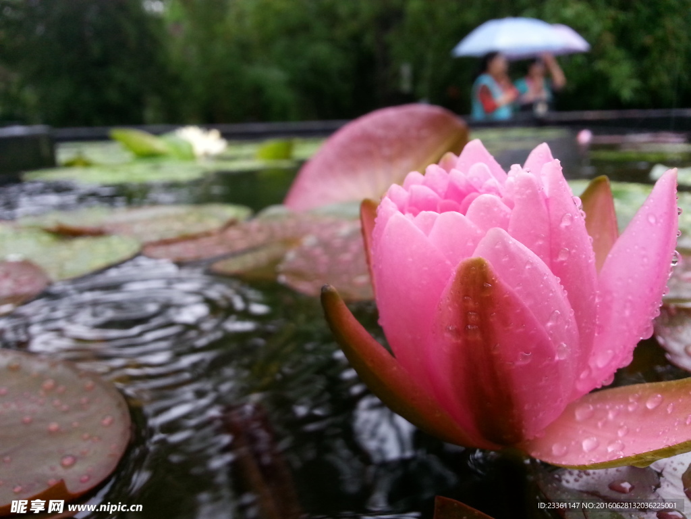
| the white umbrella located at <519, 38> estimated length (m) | 1.0 |
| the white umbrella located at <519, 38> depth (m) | 4.8 |
